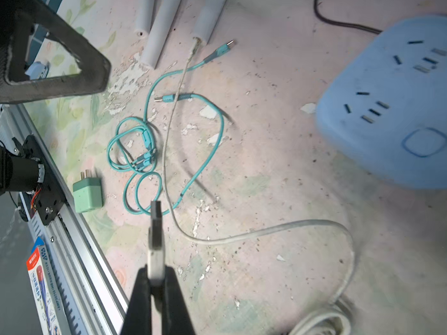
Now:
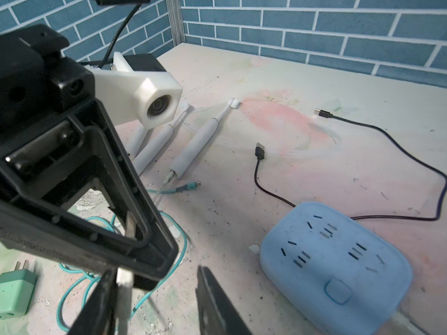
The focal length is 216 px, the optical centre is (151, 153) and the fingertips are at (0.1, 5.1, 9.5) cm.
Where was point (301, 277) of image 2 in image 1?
[370, 135]
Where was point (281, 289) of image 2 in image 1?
[340, 149]
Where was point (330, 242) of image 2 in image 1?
[429, 78]
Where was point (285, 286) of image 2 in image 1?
[345, 147]
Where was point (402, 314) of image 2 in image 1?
out of view
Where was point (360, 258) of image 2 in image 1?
out of view
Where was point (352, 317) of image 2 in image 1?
[440, 168]
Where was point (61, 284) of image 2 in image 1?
[120, 181]
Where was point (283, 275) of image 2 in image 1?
[344, 136]
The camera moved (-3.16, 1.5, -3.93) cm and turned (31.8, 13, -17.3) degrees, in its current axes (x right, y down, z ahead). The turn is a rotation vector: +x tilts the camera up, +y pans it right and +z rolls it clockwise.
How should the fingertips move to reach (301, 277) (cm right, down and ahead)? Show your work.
Same point in image 1: (370, 135)
Lens distortion: small, but non-square pixels can throw off triangulation
Depth: about 20.0 cm
Right of the camera: about 14.0 cm
Down from the camera: about 10.7 cm
Offset = (right, down, depth) - fingertips = (14.0, 10.7, 20.0) - (0.1, 5.1, 9.5) = (13.9, 5.6, 10.5) cm
Between the fingers? no
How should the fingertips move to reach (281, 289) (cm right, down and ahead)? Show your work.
Same point in image 1: (340, 149)
Lens distortion: small, but non-square pixels can throw off triangulation
Depth: about 21.5 cm
Right of the camera: about 12.9 cm
Down from the camera: about 12.6 cm
Offset = (right, down, depth) - fingertips = (12.9, 12.6, 21.5) - (0.1, 5.1, 9.5) = (12.8, 7.5, 12.0) cm
Between the fingers? no
